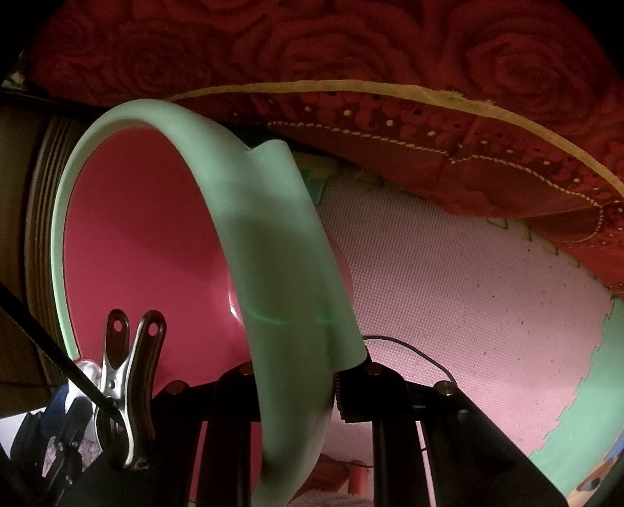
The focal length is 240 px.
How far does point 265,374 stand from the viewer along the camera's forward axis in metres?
0.063

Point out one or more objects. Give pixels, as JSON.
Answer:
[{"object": "red rose-patterned blanket", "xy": [390, 51]}, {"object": "pink foam mat", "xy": [468, 273]}]

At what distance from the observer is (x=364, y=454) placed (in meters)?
0.374

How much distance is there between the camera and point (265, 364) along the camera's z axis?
0.207 feet
